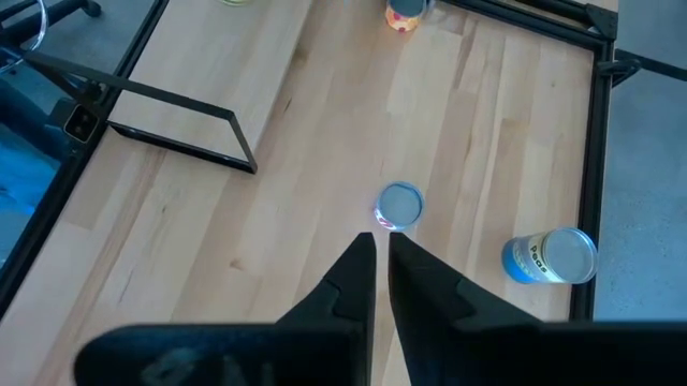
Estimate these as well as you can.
The blue-labelled can located at (550,257) nearer to the lens than the small grey-lidded can located at (399,204)?
[A] Yes
[B] No
A
Looking at this photo, what's the depth of the point at (496,285)?
[A] 27.8 centimetres
[B] 49.8 centimetres
B
I'd like the distance from the camera to the point at (99,297).
[A] 11.8 centimetres
[B] 6.1 centimetres
[C] 44.1 centimetres
[D] 22.8 centimetres
C
